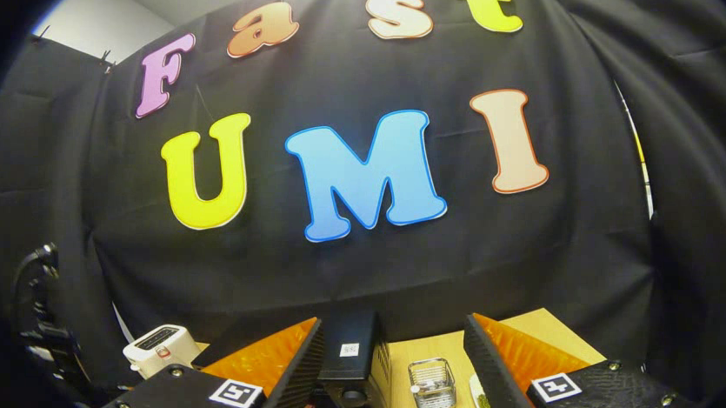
Question: Is the oven at (355, 377) in excess of 0.6 metres from the lens? Return JSON.
Answer: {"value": false}

Question: Depth to pixel (258, 129), please. [m] Return JSON.
Answer: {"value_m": 0.669}

Question: quick q: pixel (538, 215) under 0.4 metres from the cam? Return JSON.
Answer: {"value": false}

Question: What's the z-distance of pixel (542, 298) from the camera (m)? Return JSON.
Answer: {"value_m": 0.614}

Question: Give the depth of pixel (606, 230) relative to the camera. [m] Return JSON.
Answer: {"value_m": 0.552}

